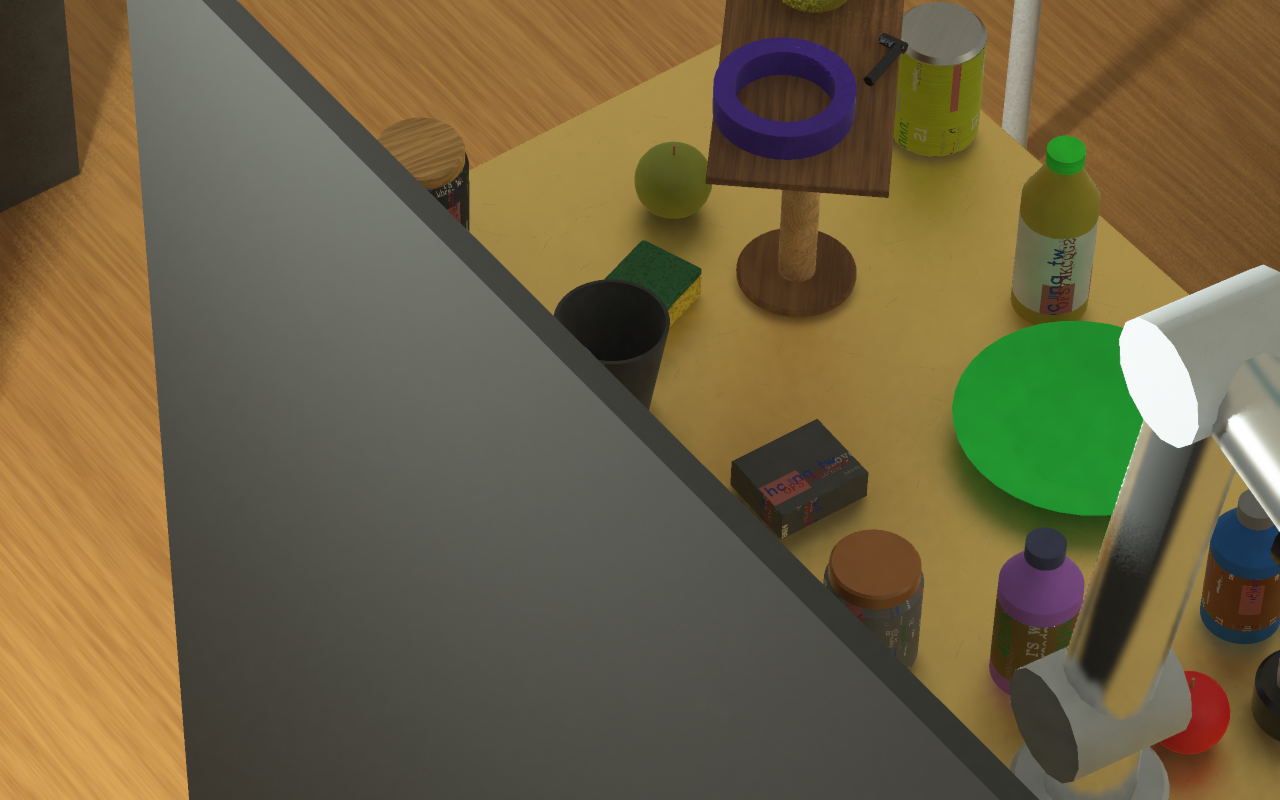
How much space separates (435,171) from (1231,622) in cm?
70.9

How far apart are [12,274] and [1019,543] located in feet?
5.365

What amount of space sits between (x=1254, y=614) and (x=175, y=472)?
35.50 inches

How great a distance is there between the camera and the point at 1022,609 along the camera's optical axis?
3574 millimetres

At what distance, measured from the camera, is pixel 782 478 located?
12.304 feet

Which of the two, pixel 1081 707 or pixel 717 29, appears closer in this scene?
pixel 1081 707

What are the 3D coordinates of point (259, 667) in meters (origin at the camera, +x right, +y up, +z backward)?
(-0.310, -0.218, -4.041)

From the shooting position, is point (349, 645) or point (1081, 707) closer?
point (1081, 707)

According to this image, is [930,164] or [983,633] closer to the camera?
[983,633]

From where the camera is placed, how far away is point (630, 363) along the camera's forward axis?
147.43 inches

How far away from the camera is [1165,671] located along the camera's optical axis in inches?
136.04

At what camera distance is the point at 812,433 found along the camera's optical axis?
3.782 m

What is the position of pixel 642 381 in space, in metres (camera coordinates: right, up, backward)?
(0.002, 0.014, -3.774)

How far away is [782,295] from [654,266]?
0.341 feet

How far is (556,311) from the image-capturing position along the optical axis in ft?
12.392

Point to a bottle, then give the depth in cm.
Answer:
(1034, 605), 357.1 cm

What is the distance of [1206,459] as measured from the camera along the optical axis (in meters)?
3.171

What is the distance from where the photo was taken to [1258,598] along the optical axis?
3647 millimetres
